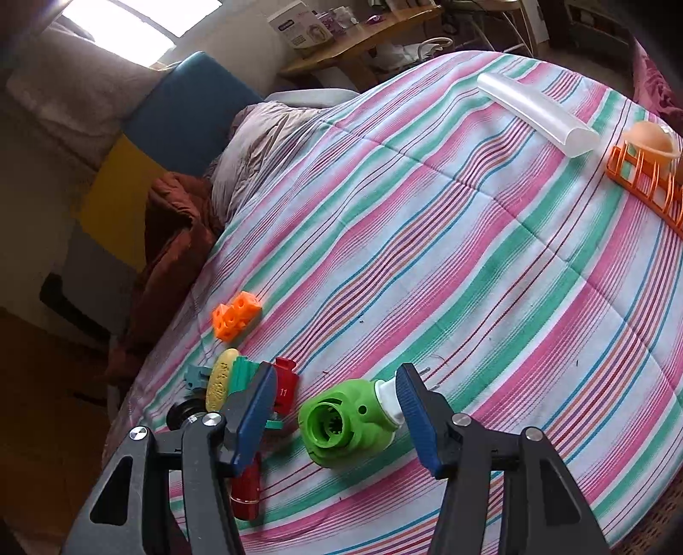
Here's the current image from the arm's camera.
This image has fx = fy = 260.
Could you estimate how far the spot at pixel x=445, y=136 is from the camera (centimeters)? 21.6
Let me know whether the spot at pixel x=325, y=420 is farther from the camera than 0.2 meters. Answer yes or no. no
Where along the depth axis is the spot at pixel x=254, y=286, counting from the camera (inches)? 11.4
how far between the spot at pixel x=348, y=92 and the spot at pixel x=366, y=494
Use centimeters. 60.3
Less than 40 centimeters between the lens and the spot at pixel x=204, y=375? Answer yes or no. yes
